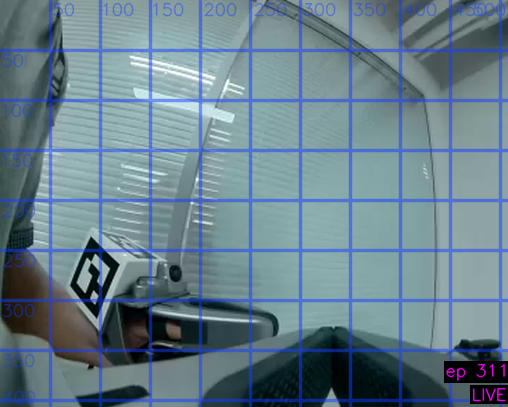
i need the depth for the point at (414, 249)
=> 70.8cm, roughly.
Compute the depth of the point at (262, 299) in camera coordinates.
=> Its depth is about 53.6cm.
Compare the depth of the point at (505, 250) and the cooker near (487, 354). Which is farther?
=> The more distant is the point at (505, 250).
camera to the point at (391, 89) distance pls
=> It's roughly 90.0cm from the lens.
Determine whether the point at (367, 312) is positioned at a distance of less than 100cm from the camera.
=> Yes.
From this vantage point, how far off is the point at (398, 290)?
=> I'd estimate 64.5cm.
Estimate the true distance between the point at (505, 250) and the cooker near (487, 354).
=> Looks like 72.2cm.
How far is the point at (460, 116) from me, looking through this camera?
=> About 91.6cm.
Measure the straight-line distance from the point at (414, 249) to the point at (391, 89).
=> That's roughly 85.7cm.
